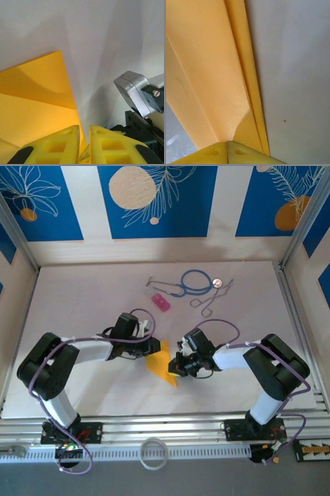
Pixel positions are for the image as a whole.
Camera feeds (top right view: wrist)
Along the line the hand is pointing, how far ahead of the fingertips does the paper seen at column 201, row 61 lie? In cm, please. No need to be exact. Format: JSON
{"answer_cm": 1}
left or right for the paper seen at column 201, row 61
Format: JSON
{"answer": "left"}
